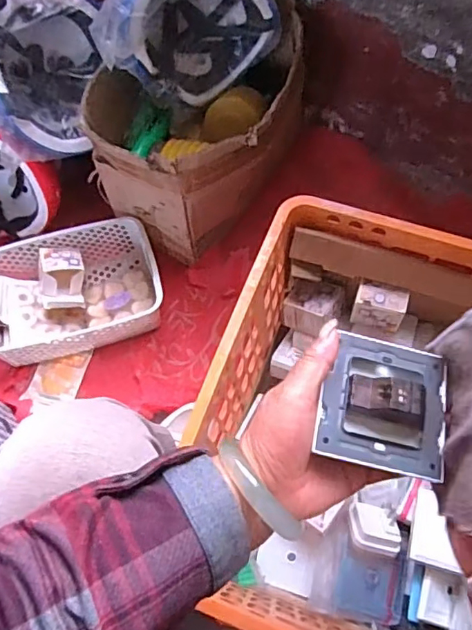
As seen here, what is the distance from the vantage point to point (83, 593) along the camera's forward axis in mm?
283

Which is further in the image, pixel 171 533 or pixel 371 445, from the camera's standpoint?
pixel 371 445

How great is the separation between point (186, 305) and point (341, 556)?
46.8 centimetres

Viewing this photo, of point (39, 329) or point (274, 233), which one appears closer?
point (274, 233)

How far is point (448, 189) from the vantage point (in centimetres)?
98.8

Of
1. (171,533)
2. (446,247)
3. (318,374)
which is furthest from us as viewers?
(446,247)

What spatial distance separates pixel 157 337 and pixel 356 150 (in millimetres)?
538

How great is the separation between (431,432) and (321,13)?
2.436 feet

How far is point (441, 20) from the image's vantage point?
2.490 ft

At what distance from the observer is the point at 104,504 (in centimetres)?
31.9

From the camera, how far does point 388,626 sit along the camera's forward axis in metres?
0.662

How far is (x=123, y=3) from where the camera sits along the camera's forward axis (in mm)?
677

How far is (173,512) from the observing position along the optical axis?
1.015 ft

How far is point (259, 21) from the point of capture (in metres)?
0.816

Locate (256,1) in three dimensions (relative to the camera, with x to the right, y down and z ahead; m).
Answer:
(0.030, -0.458, 0.775)

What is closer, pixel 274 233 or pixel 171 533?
pixel 171 533

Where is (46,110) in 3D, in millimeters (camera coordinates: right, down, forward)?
(-310, -335, 880)

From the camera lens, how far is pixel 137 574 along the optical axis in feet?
0.969

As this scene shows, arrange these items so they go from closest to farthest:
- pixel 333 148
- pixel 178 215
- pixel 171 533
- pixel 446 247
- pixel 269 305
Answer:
pixel 171 533
pixel 446 247
pixel 269 305
pixel 178 215
pixel 333 148

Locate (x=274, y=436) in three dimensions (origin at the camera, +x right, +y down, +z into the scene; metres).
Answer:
(0.024, 0.075, 0.327)

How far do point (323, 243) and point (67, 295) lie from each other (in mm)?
461

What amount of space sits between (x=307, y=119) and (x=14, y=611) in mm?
957

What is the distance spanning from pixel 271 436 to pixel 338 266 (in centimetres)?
42.1
